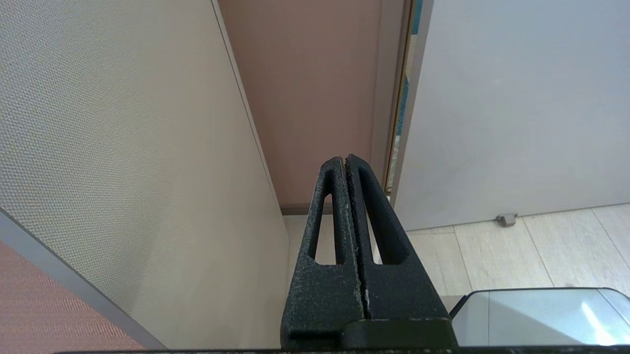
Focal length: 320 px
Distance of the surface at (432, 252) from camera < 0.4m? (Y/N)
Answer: N
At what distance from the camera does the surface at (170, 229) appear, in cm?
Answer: 28.1cm
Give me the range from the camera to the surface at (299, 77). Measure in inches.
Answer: 24.4in
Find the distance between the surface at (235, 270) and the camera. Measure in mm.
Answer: 445mm
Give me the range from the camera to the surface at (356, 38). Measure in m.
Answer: 0.560m
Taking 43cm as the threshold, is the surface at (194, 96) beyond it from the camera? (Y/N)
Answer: N
